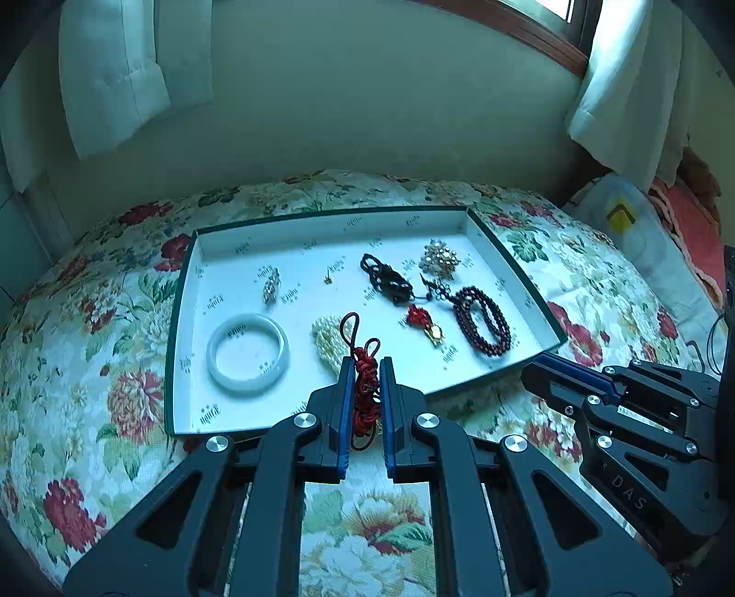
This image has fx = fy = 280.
Prompt: I need the actual distance from the spot at x=415, y=272 to the spot at x=523, y=370, not the on-screen one. In cm, please. Roughly is fine. Return JSON.
Response: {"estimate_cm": 17}

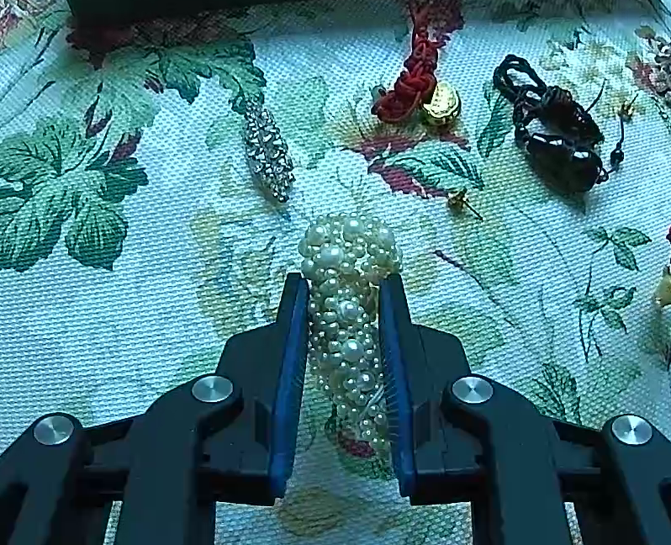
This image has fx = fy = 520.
Prompt: I need the actual distance from the spot at x=482, y=156 to the spot at x=668, y=538, not the on-screen one. In cm, please. Roughly is fine. Return JSON.
Response: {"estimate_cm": 16}

